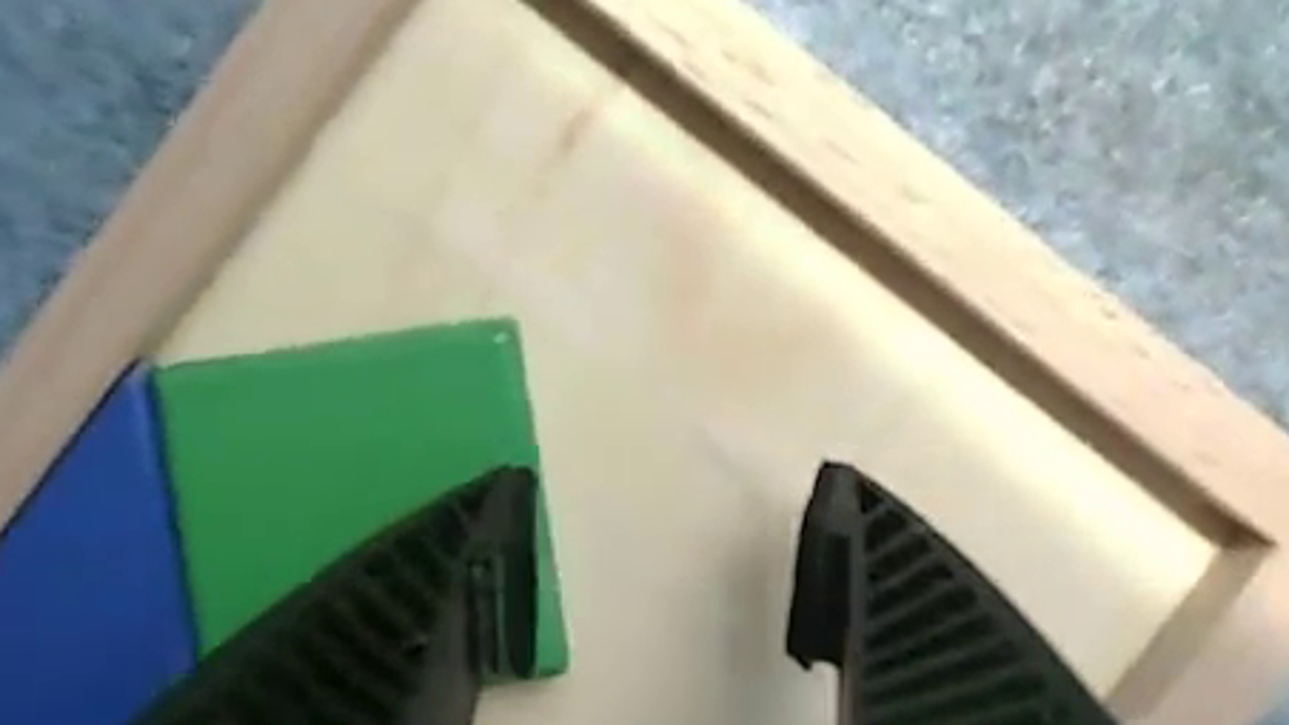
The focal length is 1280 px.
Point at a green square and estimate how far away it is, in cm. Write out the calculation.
Pixel: (303, 449)
Endpoints: (177, 509), (534, 447)
Span in the image = sqrt((534 - 177)^2 + (509 - 447)^2) = 362 px
Real span: about 3.4 cm
Distance = focal length * real span / span in the image = 1280 * 3.4 / 362 = 12.0 cm
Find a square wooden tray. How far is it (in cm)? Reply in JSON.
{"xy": [491, 104], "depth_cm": 13.0}
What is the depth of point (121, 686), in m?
0.124
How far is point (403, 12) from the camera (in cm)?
12.7
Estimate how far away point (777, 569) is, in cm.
13.3
